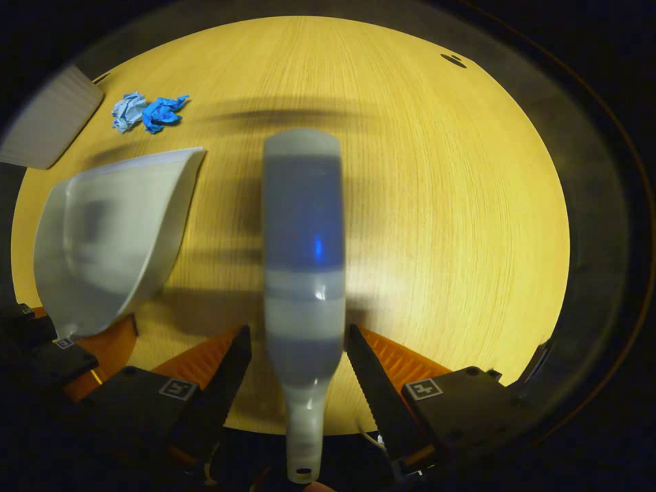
How much distance separates the camera from the spot at (303, 259)? Measure in millimetres. Digits only.
=> 100
I need to know: is the point at (417, 293) over 280 millimetres from the camera?
=> No.
I need the actual distance from the point at (417, 293) to the spot at (303, 259), not the on-screen one. Measure in millimetres. Digits only.
=> 91
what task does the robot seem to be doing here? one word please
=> cleaning
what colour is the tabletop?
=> yellowish wood tone
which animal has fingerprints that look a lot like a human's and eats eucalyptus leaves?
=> the koala
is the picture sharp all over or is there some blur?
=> some motion blur
